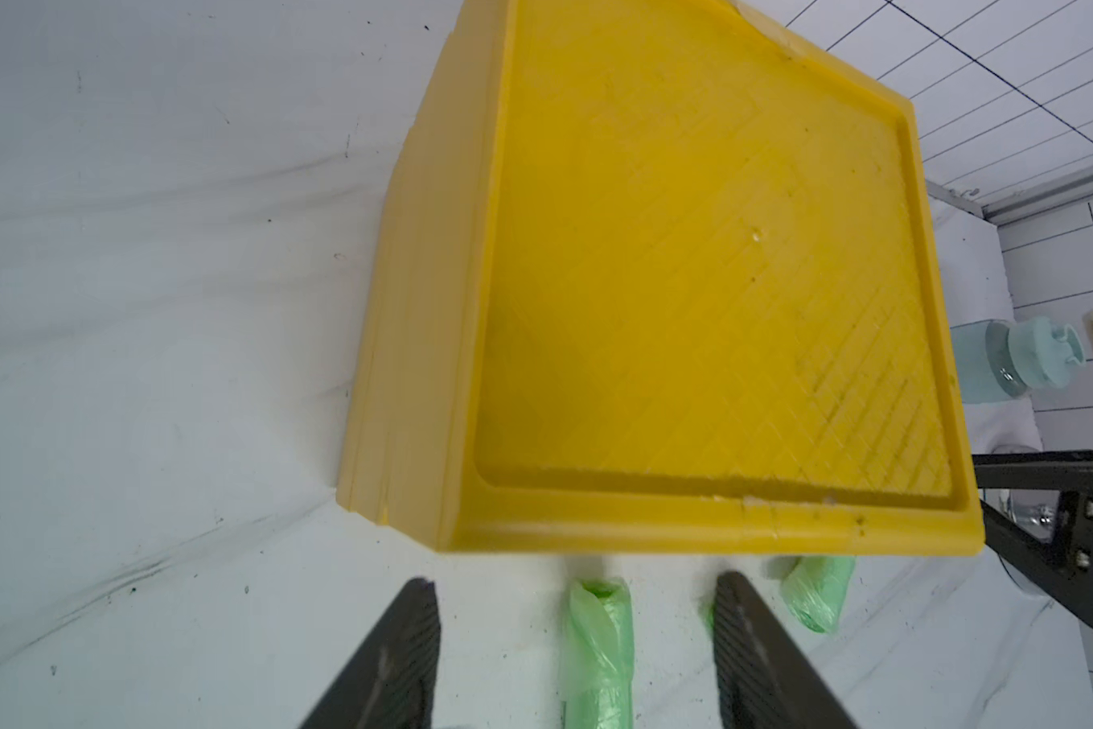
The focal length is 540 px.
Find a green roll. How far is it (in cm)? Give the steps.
Pixel: (598, 620)
Endpoints: (562, 674), (632, 674)
Size in pixels = 632 - 562 = 70 px
Real size ≈ 4.1 cm
Depth = focal length * real size / size in pixels = 540 * 4.1 / 70 = 31.6 cm
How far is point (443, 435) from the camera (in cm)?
12.4
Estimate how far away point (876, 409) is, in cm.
19.5
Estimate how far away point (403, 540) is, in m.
0.309
